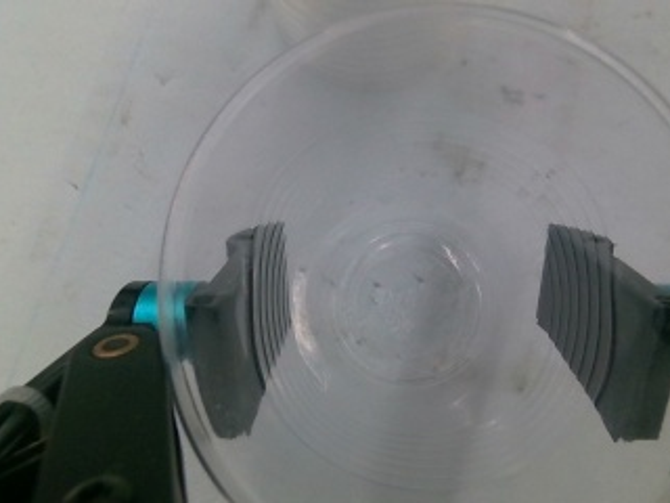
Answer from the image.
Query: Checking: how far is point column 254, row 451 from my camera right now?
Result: About 0.135 m.
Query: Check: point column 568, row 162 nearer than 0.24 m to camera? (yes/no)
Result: Yes.
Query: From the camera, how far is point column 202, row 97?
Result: About 0.168 m.
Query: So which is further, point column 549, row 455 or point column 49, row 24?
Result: Point column 49, row 24.
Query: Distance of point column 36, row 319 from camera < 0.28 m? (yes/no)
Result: Yes.
